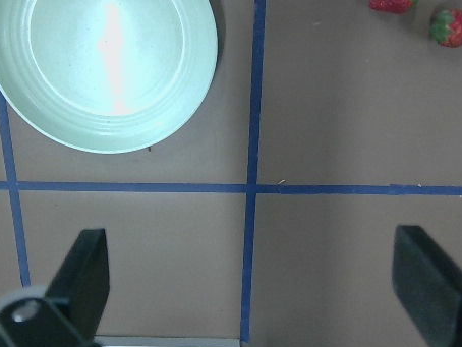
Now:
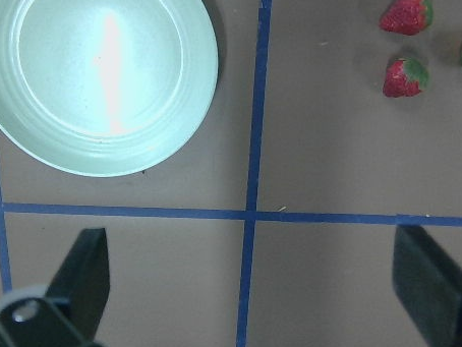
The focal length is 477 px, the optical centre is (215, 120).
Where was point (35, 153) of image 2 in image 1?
[47, 132]
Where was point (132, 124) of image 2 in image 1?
[138, 104]
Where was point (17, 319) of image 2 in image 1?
on the gripper
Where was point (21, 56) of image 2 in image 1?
[33, 41]
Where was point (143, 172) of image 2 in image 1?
[149, 149]
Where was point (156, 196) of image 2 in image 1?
[161, 172]
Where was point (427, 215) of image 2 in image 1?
[419, 185]
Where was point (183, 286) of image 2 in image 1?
[189, 258]
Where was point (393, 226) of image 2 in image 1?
[386, 196]
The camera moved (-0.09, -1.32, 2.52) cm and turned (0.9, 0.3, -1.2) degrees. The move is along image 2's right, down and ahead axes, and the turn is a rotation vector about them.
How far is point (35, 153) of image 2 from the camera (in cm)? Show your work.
In image 1: (47, 132)
Lens distortion: small
Corrected for the turn = (47, 132) rotated by (-0.9, -0.3, 1.2) degrees = (44, 136)
Disparity in y = 136 - 153 = -17 px
Pixels from centre = 136 - 120 = 16 px
Depth = (focal length * move down - pixels from centre * move ahead) / disparity = (477 * (-1.32) - 16 * 2.52) / (-17) = (-629.64 - 40.32) / (-17) = -669.96 / (-17) = 39.4 cm
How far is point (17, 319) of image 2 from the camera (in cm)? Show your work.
In image 1: it moves with the camera, so can't triangulate
Depth ≈ 9.5 cm
